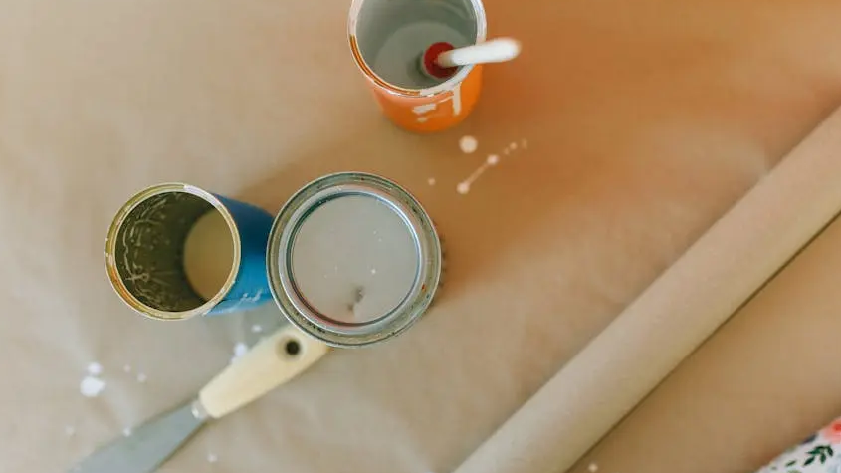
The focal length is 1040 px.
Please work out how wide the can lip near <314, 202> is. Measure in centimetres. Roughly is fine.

11

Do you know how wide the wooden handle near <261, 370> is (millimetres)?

29

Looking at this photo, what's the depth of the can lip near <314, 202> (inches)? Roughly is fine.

25

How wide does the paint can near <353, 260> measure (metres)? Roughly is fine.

0.11

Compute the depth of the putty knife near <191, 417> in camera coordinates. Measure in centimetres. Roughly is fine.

68

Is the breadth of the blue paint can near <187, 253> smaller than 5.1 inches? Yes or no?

yes

